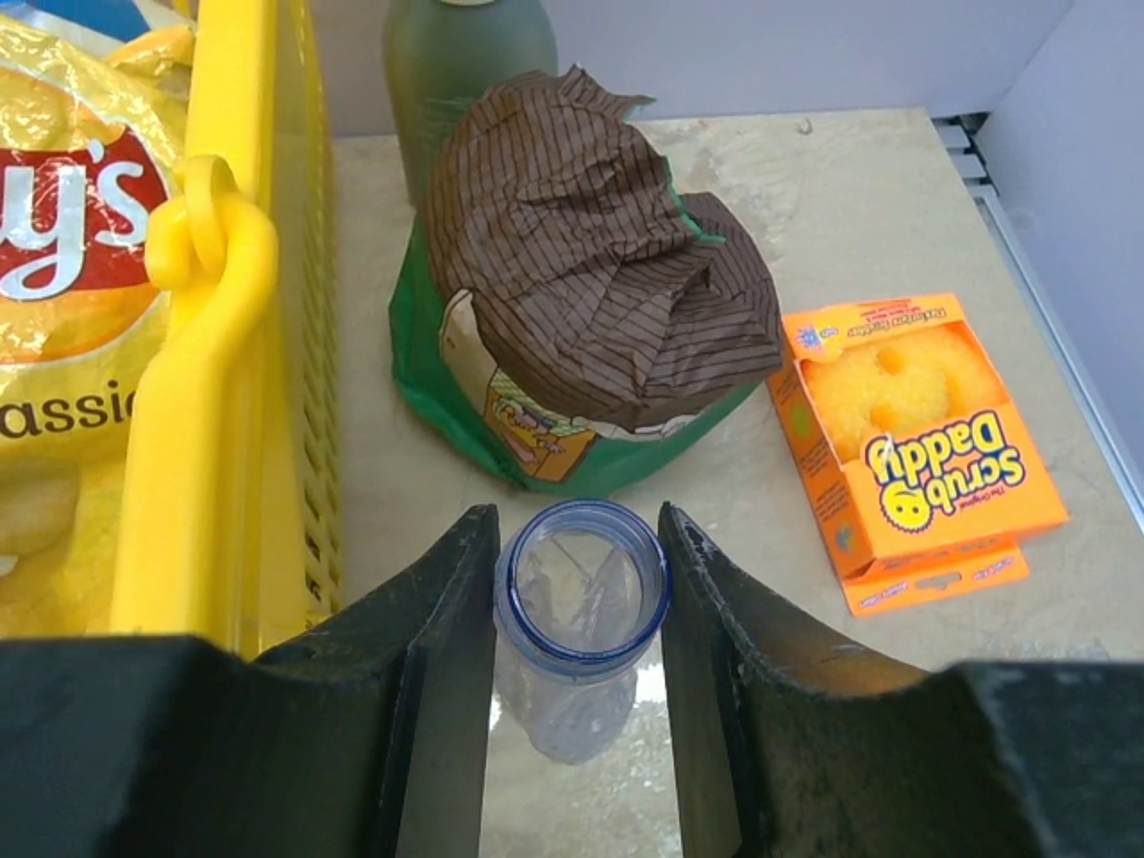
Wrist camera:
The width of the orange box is 4.4 inches.
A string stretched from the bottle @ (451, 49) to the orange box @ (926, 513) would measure 11.9 inches.
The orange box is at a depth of 12.8 inches.
